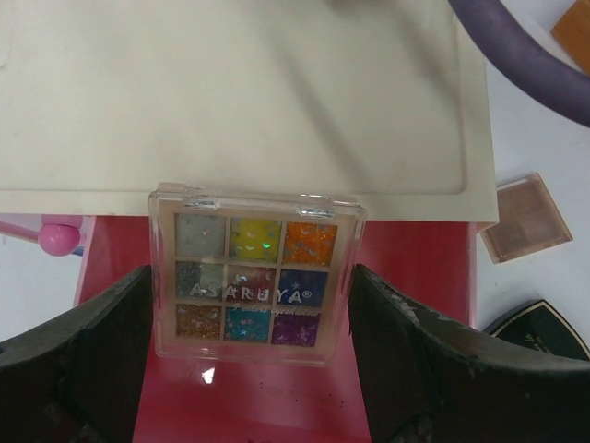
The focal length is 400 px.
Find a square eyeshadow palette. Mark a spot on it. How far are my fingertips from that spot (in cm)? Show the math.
Where the fingertips would meet: pixel (252, 272), depth ~ 14.9 cm
Square eyeshadow palette: pixel (257, 240), depth ~ 13.0 cm
Forward = object depth - fingertip depth = 13.0 - 14.9 = -1.9 cm
Right of the fingertips ~ 0.2 cm
Down from the fingertips ~ -1.3 cm
Distance = sqrt(forward**2 + right**2 + down**2) = sqrt((-1.9)**2 + 0.2**2 + (-1.3)**2) = 2.3 cm
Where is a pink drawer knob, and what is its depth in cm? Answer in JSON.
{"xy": [58, 238], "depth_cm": 19.4}
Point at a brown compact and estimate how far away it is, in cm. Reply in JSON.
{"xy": [525, 218], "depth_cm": 36.0}
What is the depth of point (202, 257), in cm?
13.3
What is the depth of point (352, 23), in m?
0.16
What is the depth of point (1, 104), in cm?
17.5
